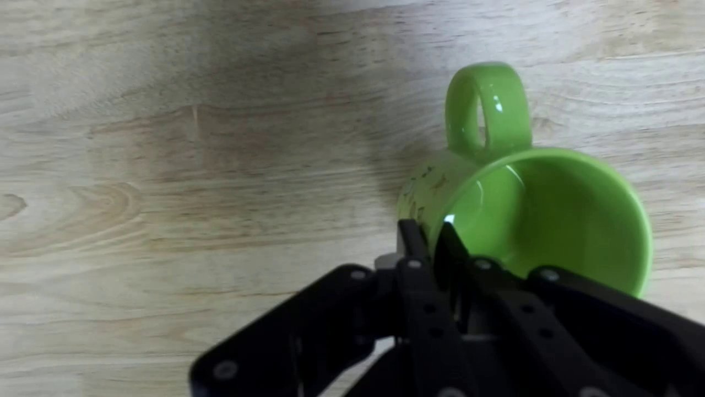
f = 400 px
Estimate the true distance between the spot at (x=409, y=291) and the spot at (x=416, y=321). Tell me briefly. The estimated distance from the spot at (x=416, y=321) to the spot at (x=409, y=291) is 15 mm.
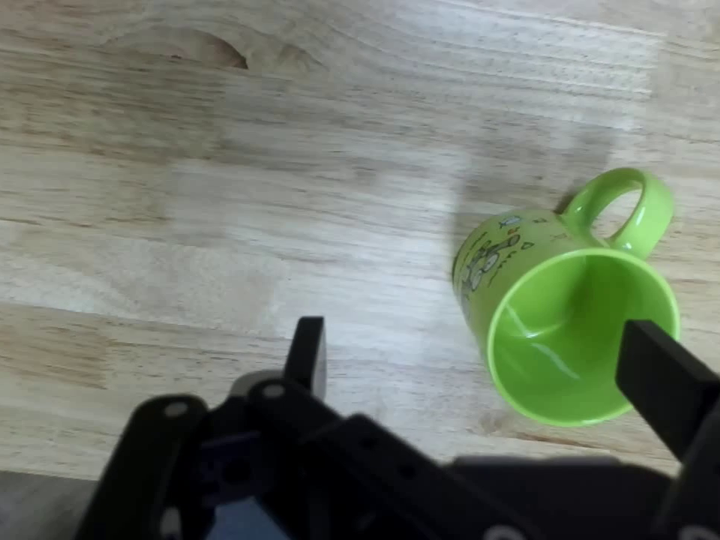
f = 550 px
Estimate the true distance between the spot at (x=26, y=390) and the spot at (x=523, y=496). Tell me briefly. The estimated distance from the spot at (x=523, y=496) to the spot at (x=26, y=390) is 359 mm.
